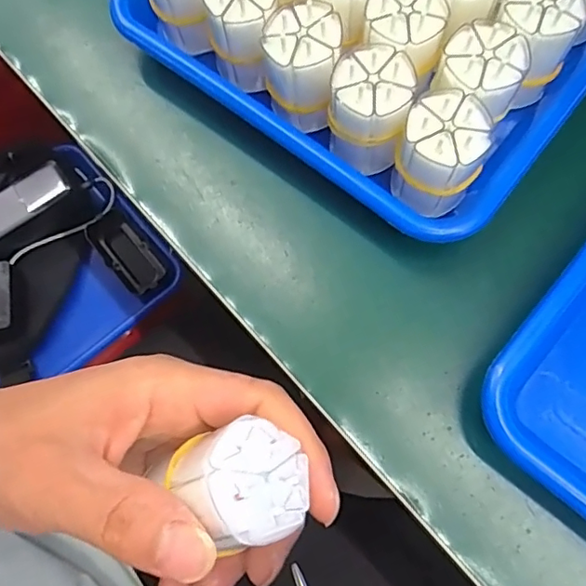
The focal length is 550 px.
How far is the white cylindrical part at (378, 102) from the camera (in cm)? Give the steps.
Opposite edges: (391, 45), (350, 165)
Actual size ≈ 6.3 cm
Apparent size = √((391 − 350)² + (165 − 45)²) = 127 px
Depth = focal length × actual size ÷ apparent size = 550 × 6.3 ÷ 127 = 27.3 cm
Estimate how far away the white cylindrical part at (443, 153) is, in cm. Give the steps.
Opposite edges: (472, 94), (408, 206)
Actual size ≈ 6.2 cm
Apparent size = √((472 − 408)² + (206 − 94)²) = 129 px
Depth = focal length × actual size ÷ apparent size = 550 × 6.2 ÷ 129 = 26.4 cm
